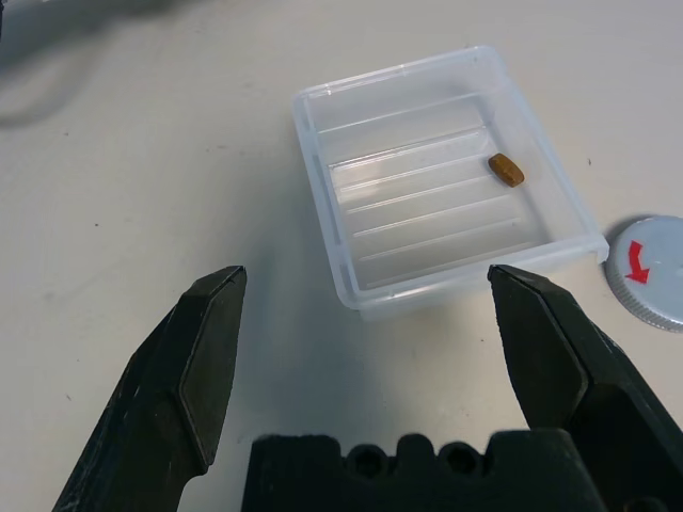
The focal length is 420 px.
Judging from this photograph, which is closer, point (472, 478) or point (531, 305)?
point (472, 478)

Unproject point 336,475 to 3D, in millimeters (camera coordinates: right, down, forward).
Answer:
(0, 31, 59)

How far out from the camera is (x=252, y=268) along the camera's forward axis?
23.1 cm

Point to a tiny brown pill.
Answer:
(506,170)

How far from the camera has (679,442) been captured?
6.5 cm

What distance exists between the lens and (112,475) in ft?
0.196

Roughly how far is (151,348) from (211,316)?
0.049ft

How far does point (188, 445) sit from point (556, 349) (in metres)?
0.077

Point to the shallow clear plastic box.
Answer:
[427,212]

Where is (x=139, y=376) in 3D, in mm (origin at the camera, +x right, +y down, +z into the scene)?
(-36, 22, 77)

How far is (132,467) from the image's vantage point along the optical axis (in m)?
0.064

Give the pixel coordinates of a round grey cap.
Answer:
(645, 273)

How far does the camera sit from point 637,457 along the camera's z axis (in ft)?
0.227

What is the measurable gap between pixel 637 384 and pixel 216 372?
0.272 feet

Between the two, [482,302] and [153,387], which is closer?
[153,387]

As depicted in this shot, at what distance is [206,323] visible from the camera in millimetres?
91

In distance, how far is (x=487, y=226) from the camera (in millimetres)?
219

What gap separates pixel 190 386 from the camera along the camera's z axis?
0.255 feet

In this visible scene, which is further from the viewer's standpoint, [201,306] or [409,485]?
[201,306]
